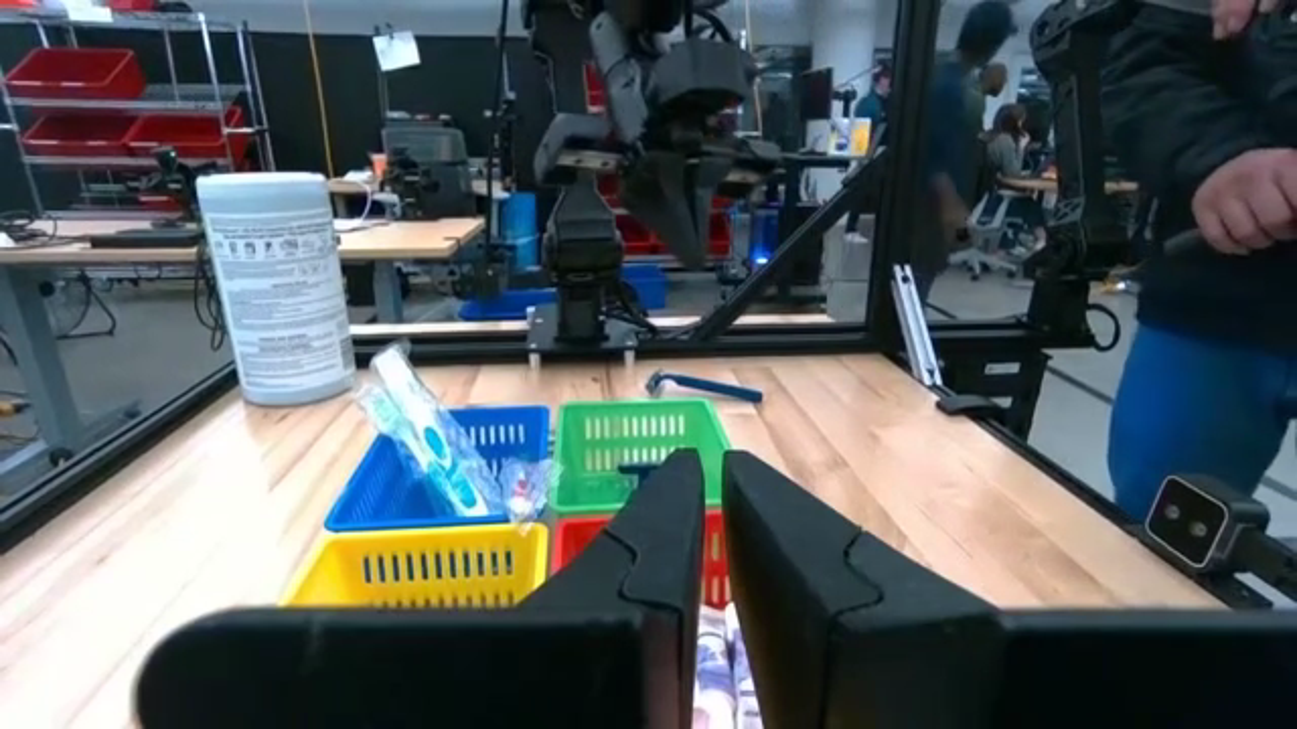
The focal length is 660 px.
> Sliding the camera sideways to get the blue basket near (386, 503) out of the shot quickest, which way should it move, right or left?
right
> Where should a robot be, left or right of the blue basket near (386, 503), to pull it away from the side edge of the picture it's nearest?
right
